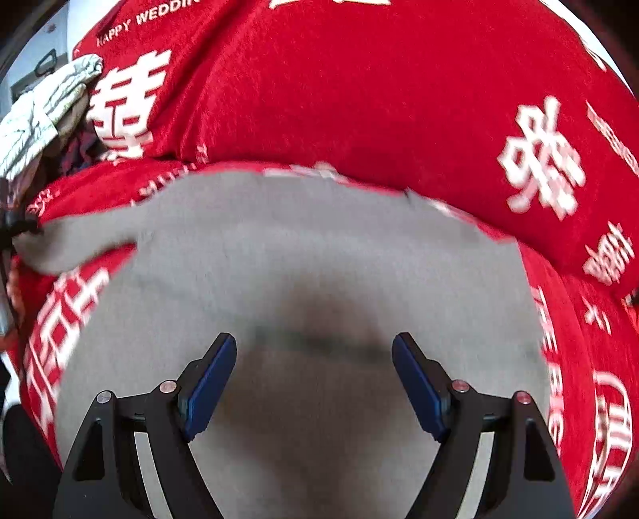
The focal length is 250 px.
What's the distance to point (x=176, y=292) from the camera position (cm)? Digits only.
17.2

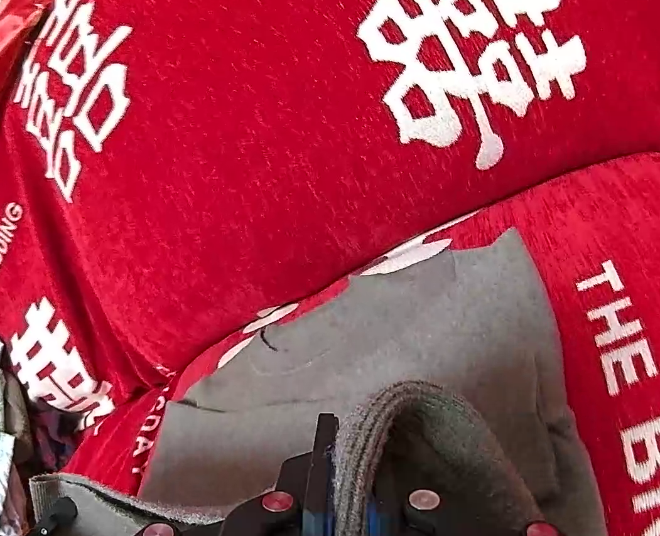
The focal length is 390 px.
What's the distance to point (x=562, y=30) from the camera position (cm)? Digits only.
23.6

